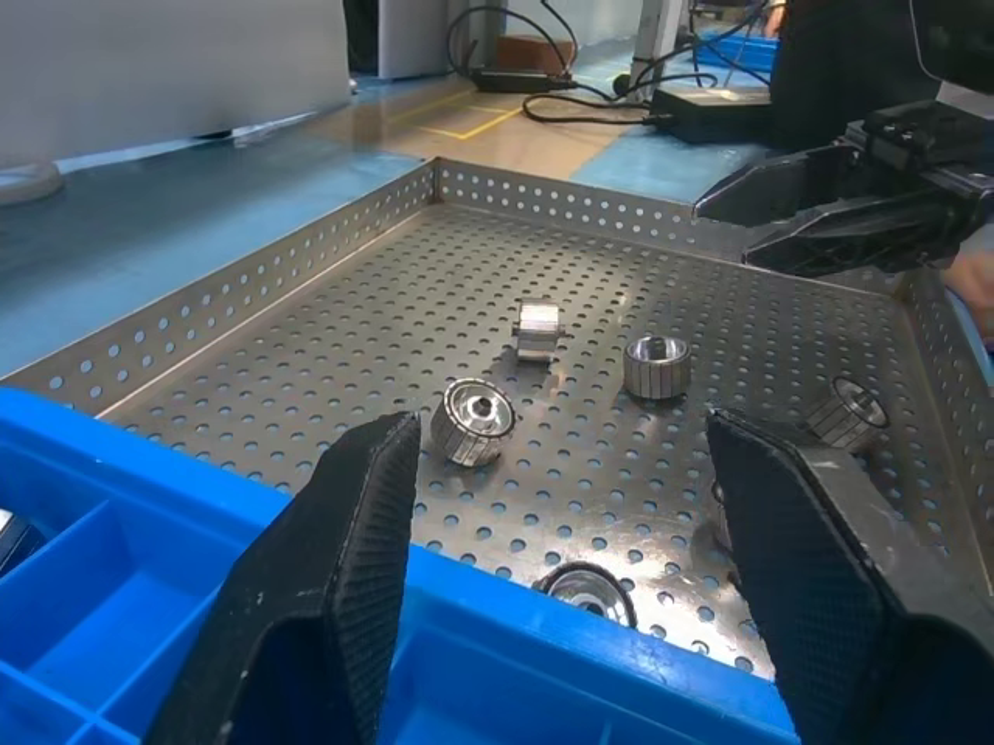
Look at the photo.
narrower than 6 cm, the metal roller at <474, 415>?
Yes.
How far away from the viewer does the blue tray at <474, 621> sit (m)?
0.151 m.
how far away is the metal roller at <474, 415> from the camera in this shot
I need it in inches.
10.7 in.
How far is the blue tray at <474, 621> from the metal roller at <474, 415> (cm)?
12.8 cm.
